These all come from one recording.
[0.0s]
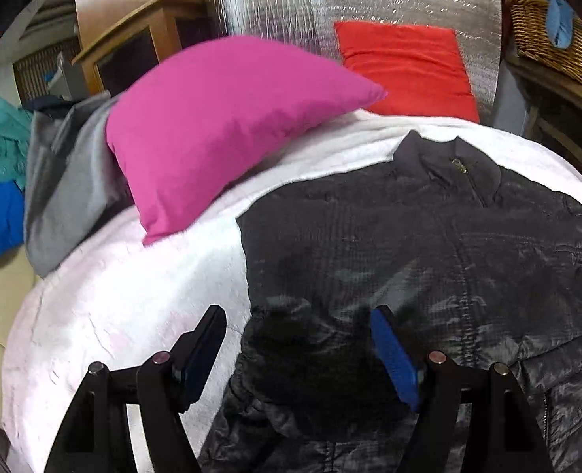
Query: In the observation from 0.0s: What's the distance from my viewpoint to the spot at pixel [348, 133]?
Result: Somewhere near 36.4 cm.
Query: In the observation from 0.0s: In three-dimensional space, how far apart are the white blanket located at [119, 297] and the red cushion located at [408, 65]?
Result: 78.8 cm or so.
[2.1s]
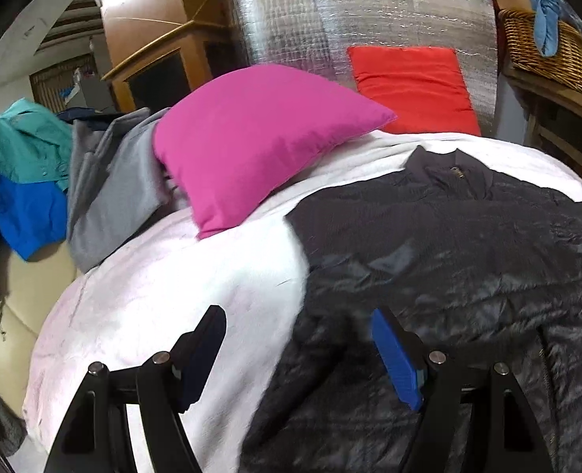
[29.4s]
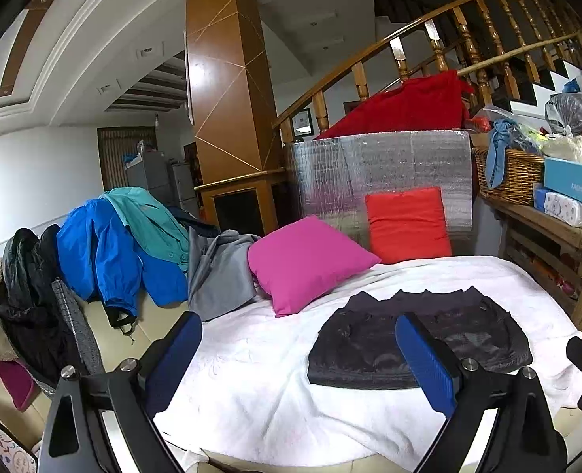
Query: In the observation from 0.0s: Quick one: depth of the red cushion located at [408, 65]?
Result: It's roughly 48.5 cm from the lens.
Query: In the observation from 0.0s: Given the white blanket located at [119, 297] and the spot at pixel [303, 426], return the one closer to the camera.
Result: The spot at pixel [303, 426] is the nearer one.
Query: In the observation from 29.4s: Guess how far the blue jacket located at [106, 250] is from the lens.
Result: Estimated at 56.4 cm.
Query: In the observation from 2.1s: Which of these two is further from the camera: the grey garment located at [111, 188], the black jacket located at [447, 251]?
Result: The farther one is the grey garment.
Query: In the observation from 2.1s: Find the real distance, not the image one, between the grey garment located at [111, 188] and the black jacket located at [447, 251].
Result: ~58.4 cm
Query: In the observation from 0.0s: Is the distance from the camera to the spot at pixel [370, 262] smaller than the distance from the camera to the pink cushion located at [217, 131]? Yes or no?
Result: Yes.
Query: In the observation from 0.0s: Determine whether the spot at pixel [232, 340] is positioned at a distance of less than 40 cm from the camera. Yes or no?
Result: Yes.
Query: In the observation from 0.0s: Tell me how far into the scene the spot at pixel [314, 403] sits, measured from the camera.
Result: Close to 9.6 cm.
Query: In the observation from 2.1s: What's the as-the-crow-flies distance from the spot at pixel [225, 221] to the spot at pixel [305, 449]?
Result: Best guess: 29.7 cm.
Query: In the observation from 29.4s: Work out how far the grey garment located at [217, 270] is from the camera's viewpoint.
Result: It's about 90.8 cm away.
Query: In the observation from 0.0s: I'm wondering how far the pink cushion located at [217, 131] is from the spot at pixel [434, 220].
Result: Approximately 23.7 cm.
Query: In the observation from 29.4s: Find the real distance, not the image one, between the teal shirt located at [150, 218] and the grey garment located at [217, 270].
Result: Around 33.6 cm, point to point.
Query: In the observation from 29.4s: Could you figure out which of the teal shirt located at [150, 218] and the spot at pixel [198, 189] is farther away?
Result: That would be the spot at pixel [198, 189].
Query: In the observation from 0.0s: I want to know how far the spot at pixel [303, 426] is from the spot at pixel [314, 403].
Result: Around 1.3 cm, point to point.
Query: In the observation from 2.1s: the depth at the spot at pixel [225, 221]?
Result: I'd say 34.1 cm.
